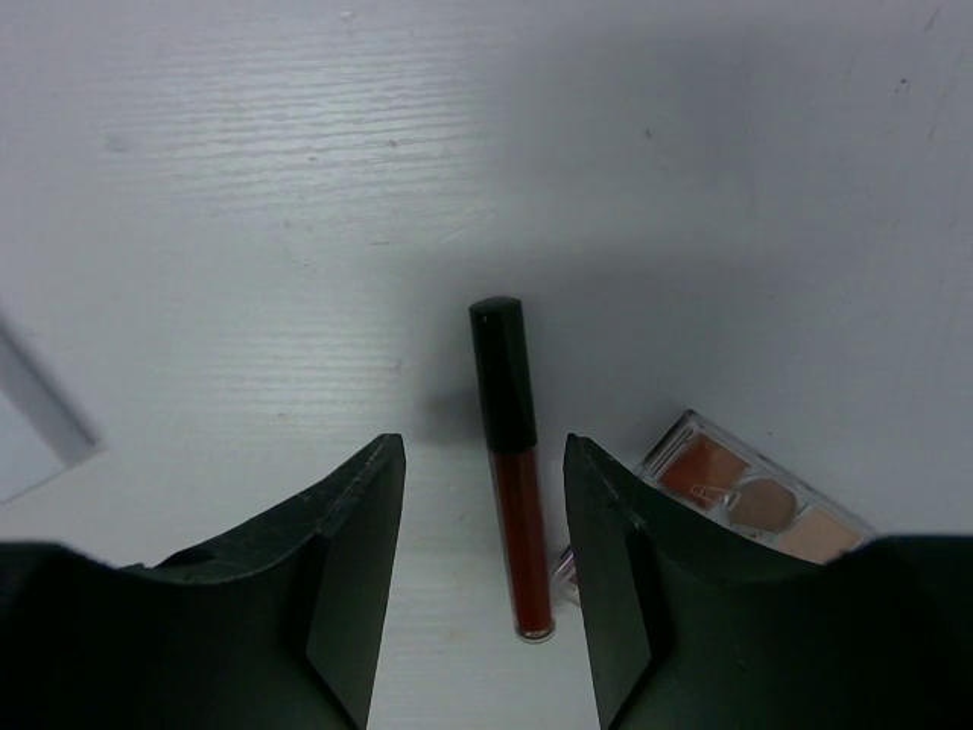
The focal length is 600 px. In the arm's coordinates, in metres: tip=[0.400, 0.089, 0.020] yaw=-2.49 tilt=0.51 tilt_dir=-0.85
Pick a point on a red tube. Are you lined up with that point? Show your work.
Red tube: pixel (513, 457)
Spot straight below the gripper: (483, 429)
Gap right in the image ≈ 0.008 m
Gap up in the image ≈ -0.010 m
Image right, in the arm's axes = (cos(yaw), sin(yaw)) = (cos(-2.49), sin(-2.49)) = (-0.795, -0.606)
Image up, in the arm's axes = (-sin(yaw), cos(yaw)) = (0.606, -0.795)
Move = gap right * image right + gap up * image up = 0.008 * (-0.795, -0.606) + (-0.010) * (0.606, -0.795) = (-0.012, 0.003) m
Goal = tip + move = (0.400, 0.089) + (-0.012, 0.003) = (0.388, 0.092) m
Length of the move = sqrt((-0.012)^2 + 0.003^2) = 0.012 m
Lined up (within 0.02 m)? 0.012 < 0.02, so yes
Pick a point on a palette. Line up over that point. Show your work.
Palette: pixel (753, 502)
Spot straight below the gripper: (483, 429)
Gap right in the image ≈ 0.074 m
Gap up in the image ≈ -0.023 m
Image right, in the arm's axes = (cos(yaw), sin(yaw)) = (cos(-2.49), sin(-2.49)) = (-0.795, -0.606)
Image up, in the arm's axes = (-sin(yaw), cos(yaw)) = (0.606, -0.795)
Move = gap right * image right + gap up * image up = 0.074 * (-0.795, -0.606) + (-0.023) * (0.606, -0.795) = (-0.073, -0.027) m
Goal = tip + move = (0.400, 0.089) + (-0.073, -0.027) = (0.327, 0.062) m
Length of the move = sqrt((-0.073)^2 + (-0.027)^2) = 0.078 m
Lined up before moving (within 0.02 m)? 0.078 >= 0.02, so no
